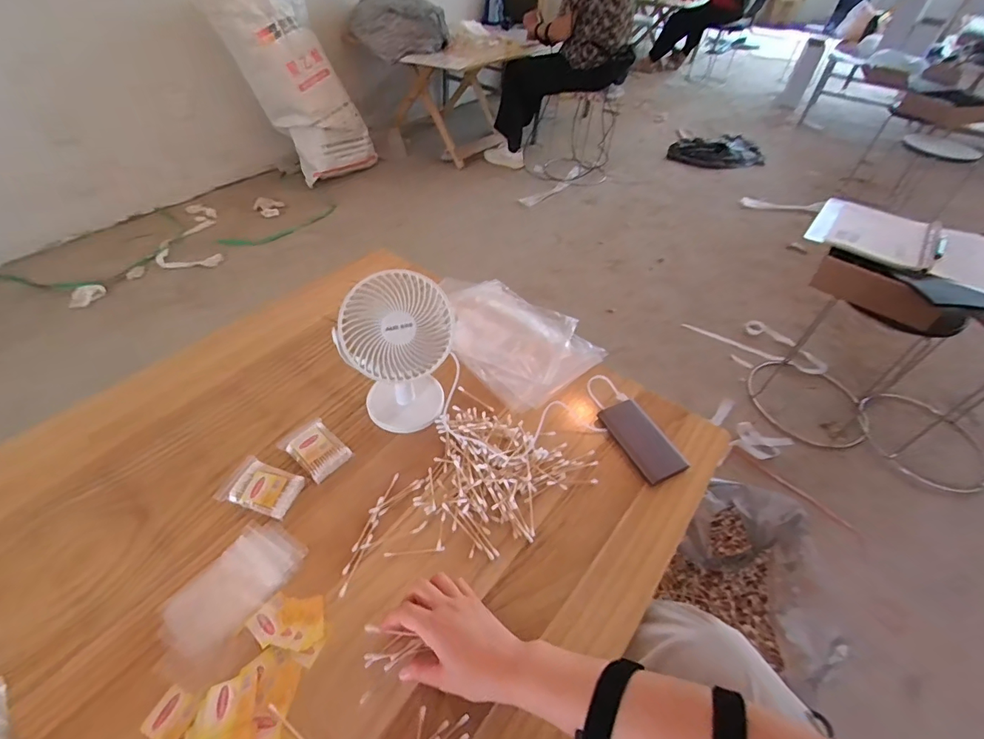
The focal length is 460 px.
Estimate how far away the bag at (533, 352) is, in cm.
82.0
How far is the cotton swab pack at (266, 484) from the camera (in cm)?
58.6
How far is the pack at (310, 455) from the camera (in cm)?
62.7
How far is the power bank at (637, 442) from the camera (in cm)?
66.6
